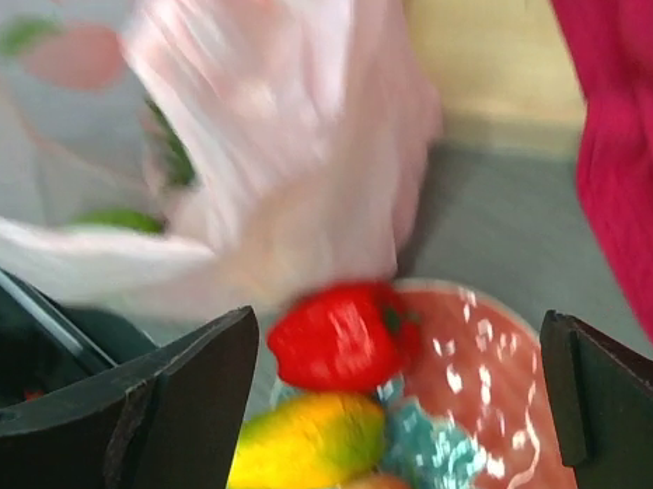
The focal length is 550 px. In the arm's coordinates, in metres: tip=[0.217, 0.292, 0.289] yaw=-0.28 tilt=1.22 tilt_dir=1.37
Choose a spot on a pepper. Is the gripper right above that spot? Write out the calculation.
Pepper: at (341, 336)
Going straight down, the gripper lands at: (480, 405)
Gap right in the image ≈ -0.077 m
Gap up in the image ≈ 0.035 m
Image right, in the arm's axes = (cos(yaw), sin(yaw)) = (cos(-0.28), sin(-0.28)) = (0.961, -0.276)
Image up, in the arm's axes = (-sin(yaw), cos(yaw)) = (0.276, 0.961)
Move = gap right × image right + gap up × image up = -0.077 × (0.961, -0.276) + 0.035 × (0.276, 0.961) = (-0.064, 0.055) m
Goal = tip + move = (0.217, 0.292) + (-0.064, 0.055) = (0.153, 0.347) m
Distance to move = √((-0.064)² + 0.055²) = 0.084 m
Lined up (within 0.02 m)? 0.084 ≥ 0.02, so no
